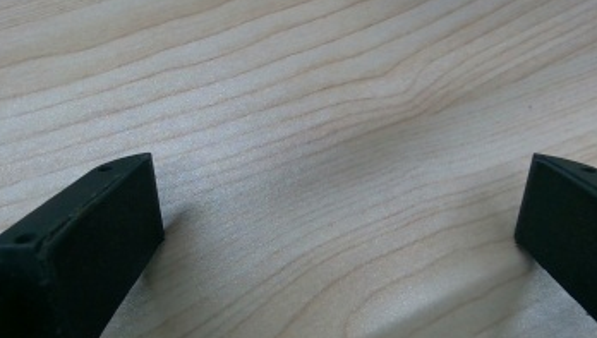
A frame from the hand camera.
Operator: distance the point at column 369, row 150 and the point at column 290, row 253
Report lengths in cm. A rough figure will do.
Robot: 4 centimeters.
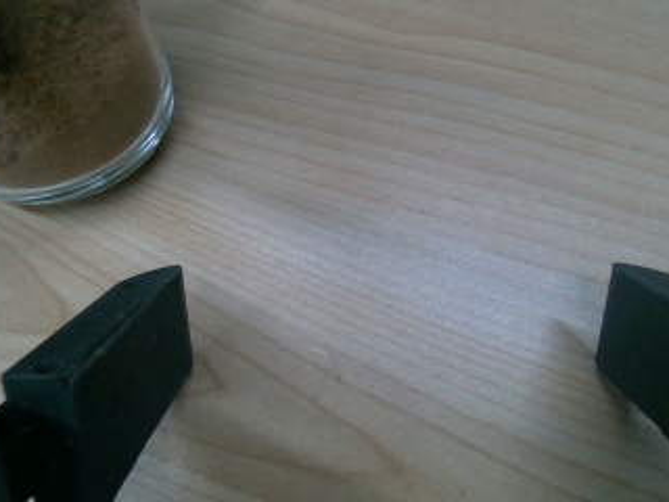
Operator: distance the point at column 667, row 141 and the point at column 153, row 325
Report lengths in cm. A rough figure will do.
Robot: 14 centimeters.
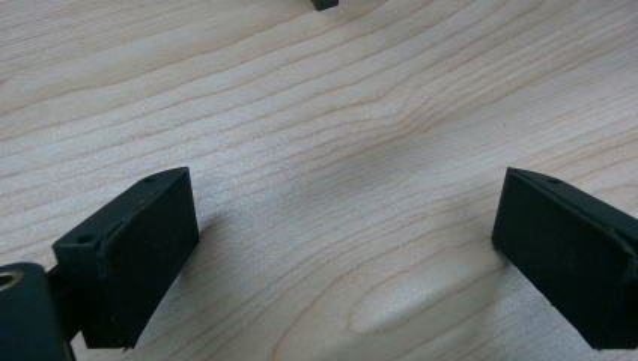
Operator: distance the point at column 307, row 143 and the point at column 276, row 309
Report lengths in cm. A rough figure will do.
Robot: 5 centimeters.
